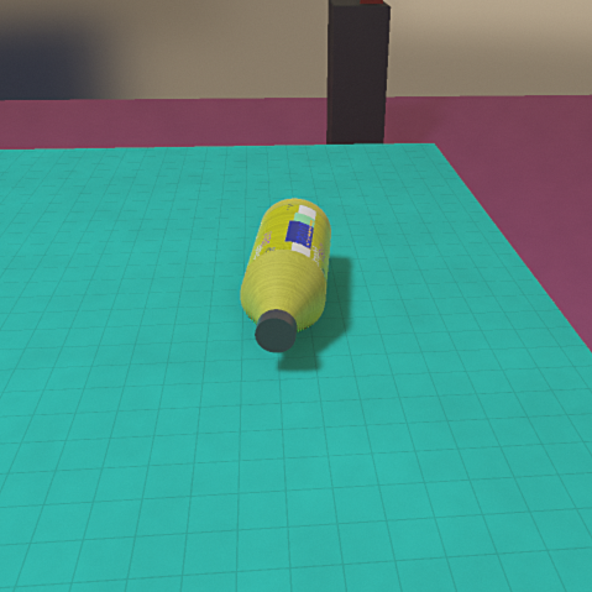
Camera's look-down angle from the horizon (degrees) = 29
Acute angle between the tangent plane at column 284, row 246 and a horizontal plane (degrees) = 0
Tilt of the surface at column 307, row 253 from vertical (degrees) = 58
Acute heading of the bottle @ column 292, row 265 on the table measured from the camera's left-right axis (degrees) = 85
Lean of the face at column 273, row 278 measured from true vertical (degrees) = 58
